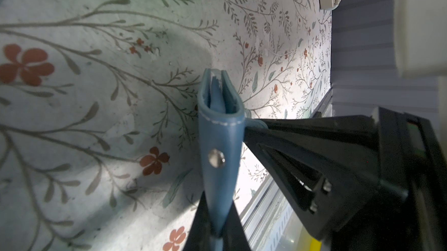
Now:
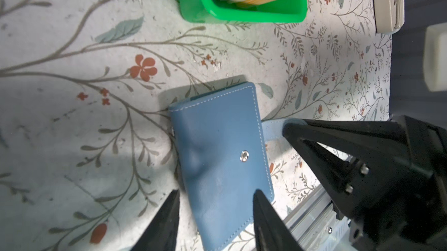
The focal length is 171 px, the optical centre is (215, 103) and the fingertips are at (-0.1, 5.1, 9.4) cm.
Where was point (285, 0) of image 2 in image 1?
out of view
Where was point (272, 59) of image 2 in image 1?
[224, 40]
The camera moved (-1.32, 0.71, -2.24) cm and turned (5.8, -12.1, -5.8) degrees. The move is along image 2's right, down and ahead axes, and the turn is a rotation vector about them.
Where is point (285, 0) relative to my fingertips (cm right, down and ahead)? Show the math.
Same point in image 1: out of view, so can't triangulate
Estimated depth: about 13.2 cm
Right of the camera: about 5.4 cm
Down from the camera: about -7.5 cm
Offset = (right, down, depth) - fingertips = (5.4, -7.5, 13.2) - (-0.1, 5.1, 9.4) = (5.5, -12.6, 3.8) cm
Between the fingers? no
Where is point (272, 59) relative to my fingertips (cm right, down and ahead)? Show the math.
Same point in image 1: (224, 40)
Lens distortion: small
With the camera's turn undone = (224, 40) rotated by (-5.8, 12.1, 5.8) degrees = (266, 60)
Shift in x = 266 - 272 = -6 px, too small to triangulate
Estimated depth: about 17.3 cm
Right of the camera: about 5.8 cm
Down from the camera: about -4.1 cm
Offset = (right, down, depth) - fingertips = (5.8, -4.1, 17.3) - (-0.1, 5.1, 9.4) = (5.9, -9.2, 7.9) cm
Between the fingers? no
